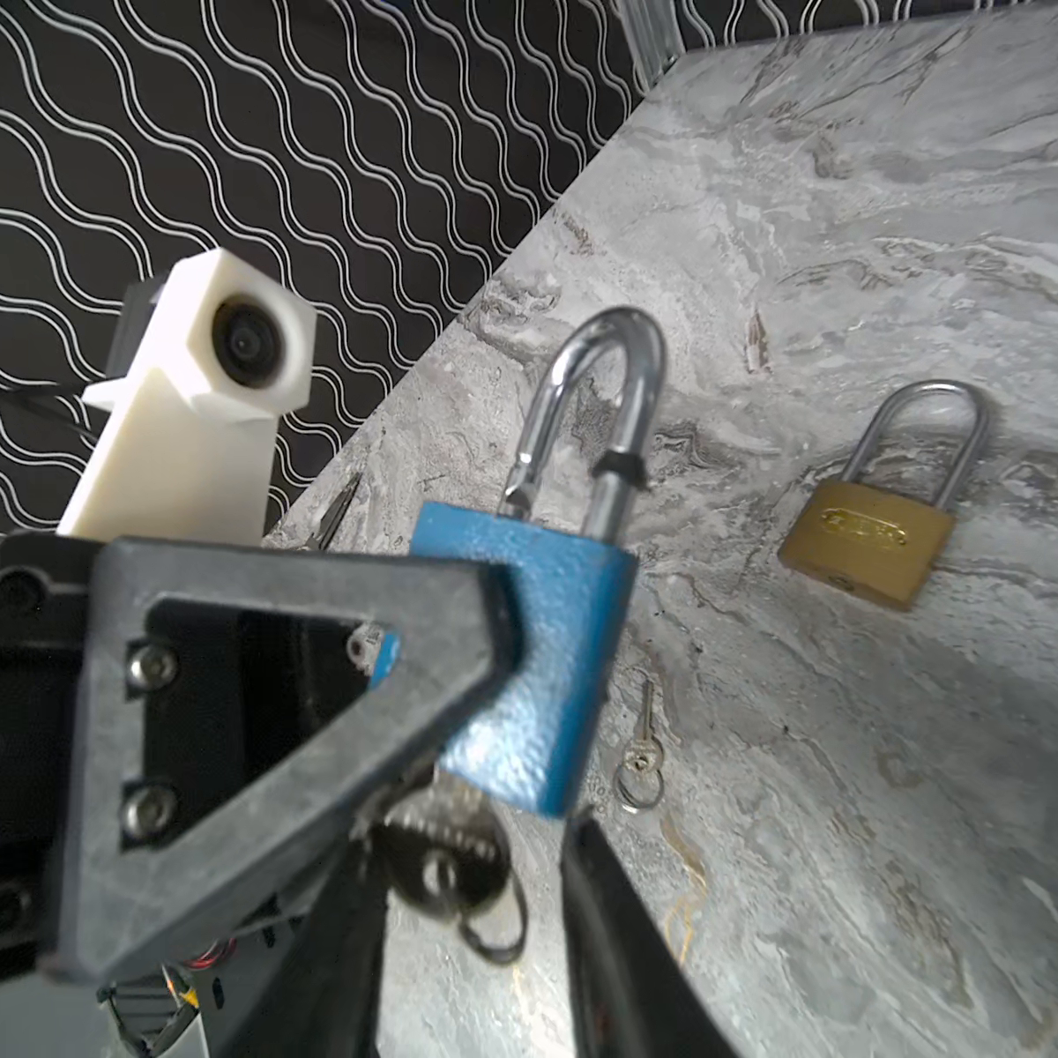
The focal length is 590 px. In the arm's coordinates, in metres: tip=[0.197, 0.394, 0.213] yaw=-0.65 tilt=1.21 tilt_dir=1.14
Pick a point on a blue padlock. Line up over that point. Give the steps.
Blue padlock: at (541, 642)
Spot straight below the gripper: (471, 852)
Gap right in the image ≈ 0.025 m
Gap up in the image ≈ 0.017 m
Image right, in the arm's axes = (cos(yaw), sin(yaw)) = (cos(-0.65), sin(-0.65)) = (0.796, -0.605)
Image up, in the arm's axes = (-sin(yaw), cos(yaw)) = (0.605, 0.796)
Move = gap right × image right + gap up × image up = 0.025 × (0.796, -0.605) + 0.017 × (0.605, 0.796) = (0.030, -0.002) m
Goal = tip + move = (0.197, 0.394) + (0.030, -0.002) = (0.227, 0.392) m
Distance to move = √(0.030² + (-0.002)²) = 0.030 m
Lined up already (within 0.02 m)? 0.030 ≥ 0.02, so no
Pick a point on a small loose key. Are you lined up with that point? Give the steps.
Small loose key: at (641, 756)
Spot straight below the gripper: (471, 852)
Gap right in the image ≈ -0.022 m (as if seen from straight overhead; perspective puts the point's pixel right of the landing spot)
Gap up in the image ≈ 0.074 m
Image right, in the arm's axes = (cos(yaw), sin(yaw)) = (cos(-0.65), sin(-0.65)) = (0.796, -0.605)
Image up, in the arm's axes = (-sin(yaw), cos(yaw)) = (0.605, 0.796)
Move = gap right × image right + gap up × image up = -0.022 × (0.796, -0.605) + 0.074 × (0.605, 0.796) = (0.027, 0.072) m
Goal = tip + move = (0.197, 0.394) + (0.027, 0.072) = (0.224, 0.466) m
Distance to move = √(0.027² + 0.072²) = 0.077 m
Lined up (within 0.02 m)? 0.077 ≥ 0.02, so no
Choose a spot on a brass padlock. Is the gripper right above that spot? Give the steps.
Brass padlock: at (863, 543)
Spot straight below the gripper: (471, 852)
Gap right in the image ≈ 0.100 m
Gap up in the image ≈ 0.138 m
Image right, in the arm's axes = (cos(yaw), sin(yaw)) = (cos(-0.65), sin(-0.65)) = (0.796, -0.605)
Image up, in the arm's axes = (-sin(yaw), cos(yaw)) = (0.605, 0.796)
Move = gap right × image right + gap up × image up = 0.100 × (0.796, -0.605) + 0.138 × (0.605, 0.796) = (0.163, 0.049) m
Goal = tip + move = (0.197, 0.394) + (0.163, 0.049) = (0.360, 0.443) m
Distance to move = √(0.163² + 0.049²) = 0.170 m
Lined up (within 0.02 m)? 0.170 ≥ 0.02, so no
